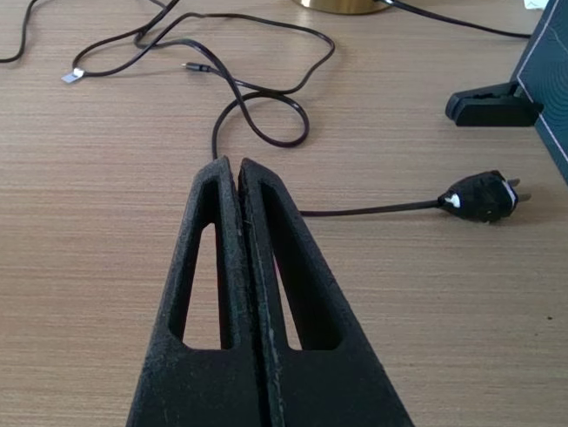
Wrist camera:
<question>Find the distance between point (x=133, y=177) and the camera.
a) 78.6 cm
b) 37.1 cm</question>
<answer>b</answer>
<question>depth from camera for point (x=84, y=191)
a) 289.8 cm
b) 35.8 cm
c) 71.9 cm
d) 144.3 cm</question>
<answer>b</answer>
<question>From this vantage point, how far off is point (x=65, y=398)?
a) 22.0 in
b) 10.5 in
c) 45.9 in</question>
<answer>b</answer>
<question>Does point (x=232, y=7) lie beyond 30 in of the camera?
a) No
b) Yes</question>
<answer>a</answer>
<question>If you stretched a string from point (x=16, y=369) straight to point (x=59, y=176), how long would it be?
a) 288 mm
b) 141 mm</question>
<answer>b</answer>
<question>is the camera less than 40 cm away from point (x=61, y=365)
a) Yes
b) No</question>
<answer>a</answer>
